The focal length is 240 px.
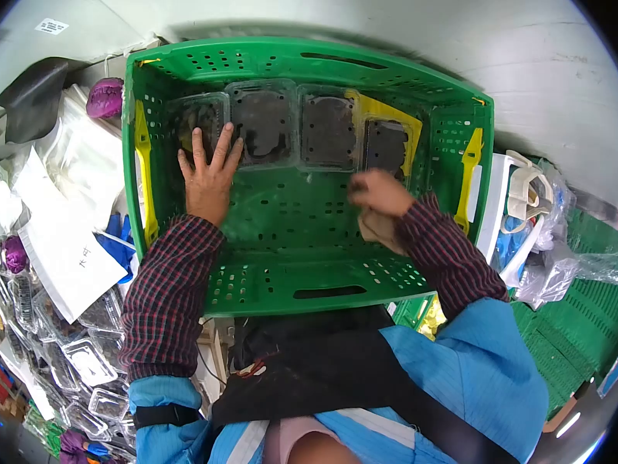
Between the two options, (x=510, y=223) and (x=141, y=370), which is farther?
(x=510, y=223)

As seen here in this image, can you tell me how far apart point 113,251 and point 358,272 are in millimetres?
508

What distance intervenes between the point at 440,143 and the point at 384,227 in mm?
282

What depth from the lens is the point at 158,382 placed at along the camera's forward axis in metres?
0.186

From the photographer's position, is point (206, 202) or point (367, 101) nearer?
point (206, 202)

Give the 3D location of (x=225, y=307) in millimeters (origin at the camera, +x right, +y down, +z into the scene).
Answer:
(-133, 121, 353)

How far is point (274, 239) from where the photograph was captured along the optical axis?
0.527 m

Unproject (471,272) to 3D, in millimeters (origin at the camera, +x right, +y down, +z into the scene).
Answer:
(241, 57, 287)

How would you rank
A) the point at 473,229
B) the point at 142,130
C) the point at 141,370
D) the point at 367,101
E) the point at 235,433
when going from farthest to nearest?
the point at 367,101 → the point at 473,229 → the point at 142,130 → the point at 141,370 → the point at 235,433

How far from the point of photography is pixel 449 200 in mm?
467

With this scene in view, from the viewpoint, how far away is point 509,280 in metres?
0.538

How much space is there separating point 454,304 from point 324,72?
0.444 metres

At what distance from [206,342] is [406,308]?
111.8 cm

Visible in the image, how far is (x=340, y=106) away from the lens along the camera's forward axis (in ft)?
1.395

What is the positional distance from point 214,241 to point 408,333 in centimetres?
28.2

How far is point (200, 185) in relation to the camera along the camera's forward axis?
0.336 metres

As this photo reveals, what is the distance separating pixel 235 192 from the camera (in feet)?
1.556

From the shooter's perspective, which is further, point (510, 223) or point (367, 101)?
point (510, 223)

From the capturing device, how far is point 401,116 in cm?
47.2

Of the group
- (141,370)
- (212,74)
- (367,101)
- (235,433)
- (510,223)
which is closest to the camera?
(235,433)

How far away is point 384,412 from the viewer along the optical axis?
142 mm

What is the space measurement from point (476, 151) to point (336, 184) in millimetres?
315

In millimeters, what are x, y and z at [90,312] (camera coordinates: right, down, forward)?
(-529, 194, 366)
